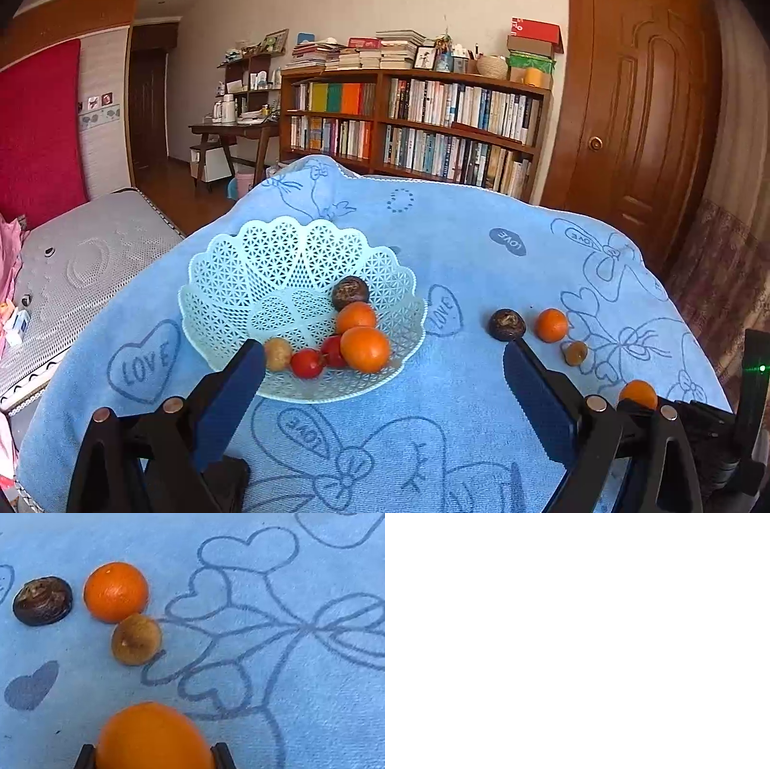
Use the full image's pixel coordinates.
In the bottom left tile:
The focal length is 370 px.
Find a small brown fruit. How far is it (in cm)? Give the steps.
Pixel: (136, 639)
Edges: (116, 660), (155, 621)
Size in pixels = √((155 − 116)² + (660 − 621)²) = 55 px
Physical size ≈ 2.9 cm
Distance = focal length × physical size / size in pixels = 370 × 2.9 / 55 = 19.5 cm
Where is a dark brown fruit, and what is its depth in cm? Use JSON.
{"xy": [42, 609], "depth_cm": 23.2}
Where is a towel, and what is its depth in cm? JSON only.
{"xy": [338, 534], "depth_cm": 24.9}
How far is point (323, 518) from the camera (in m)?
0.266
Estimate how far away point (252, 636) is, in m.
0.198
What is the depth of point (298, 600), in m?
0.211
